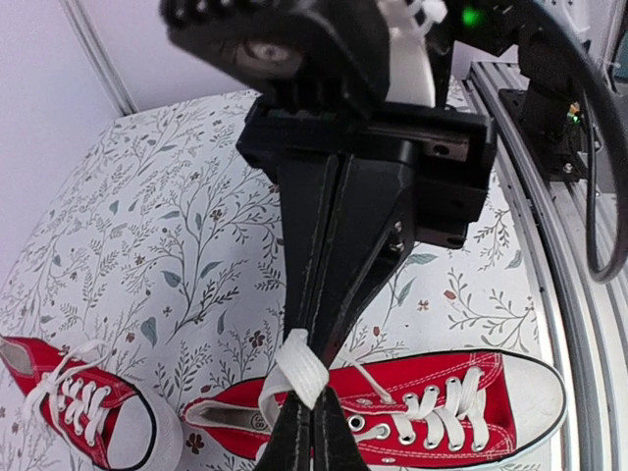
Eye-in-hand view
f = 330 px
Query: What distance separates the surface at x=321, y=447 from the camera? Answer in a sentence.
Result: From where the picture was taken, the surface at x=321, y=447 is about 0.063 m away.
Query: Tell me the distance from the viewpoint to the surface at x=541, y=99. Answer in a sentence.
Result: The camera is separated from the surface at x=541, y=99 by 0.317 m.
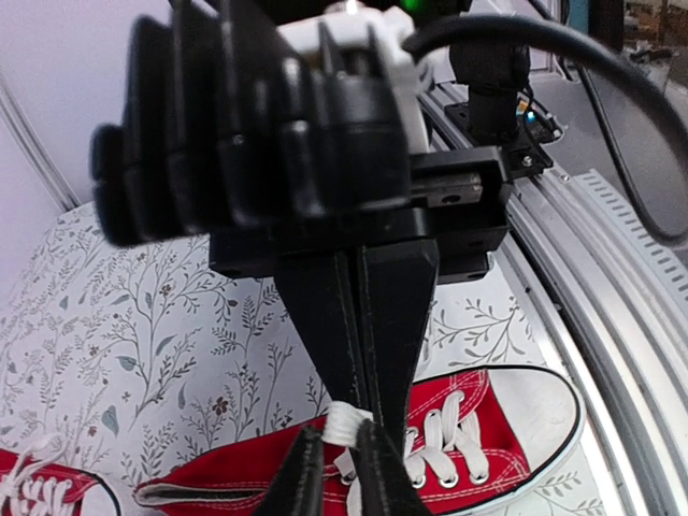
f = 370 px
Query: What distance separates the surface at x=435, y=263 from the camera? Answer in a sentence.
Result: From where the picture was taken, the surface at x=435, y=263 is about 0.099 m away.
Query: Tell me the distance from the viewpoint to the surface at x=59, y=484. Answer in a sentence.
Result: The camera is separated from the surface at x=59, y=484 by 0.170 m.
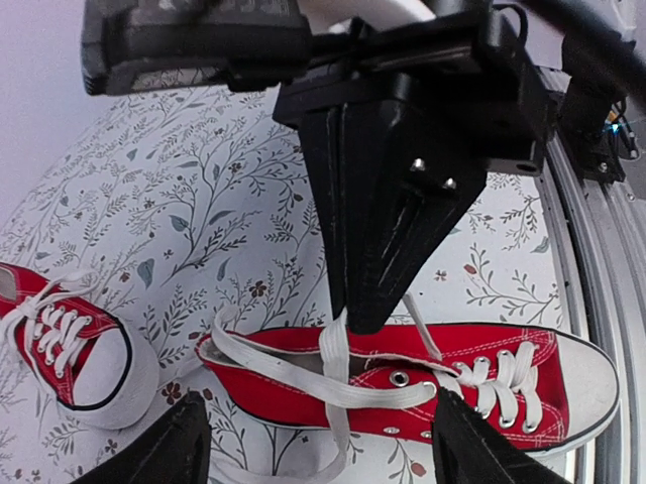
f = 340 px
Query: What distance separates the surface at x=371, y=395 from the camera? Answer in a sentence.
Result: From where the picture was taken, the surface at x=371, y=395 is about 0.125 m away.
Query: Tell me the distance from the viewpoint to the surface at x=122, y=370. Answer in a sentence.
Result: The camera is separated from the surface at x=122, y=370 by 0.183 m.
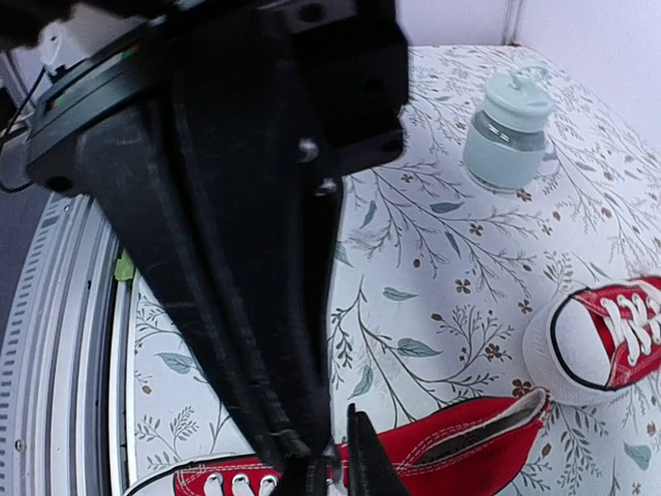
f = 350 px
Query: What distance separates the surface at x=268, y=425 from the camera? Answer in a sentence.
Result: From where the picture was taken, the surface at x=268, y=425 is about 0.063 m away.
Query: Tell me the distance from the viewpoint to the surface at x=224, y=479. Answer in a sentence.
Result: The camera is separated from the surface at x=224, y=479 by 0.147 m.
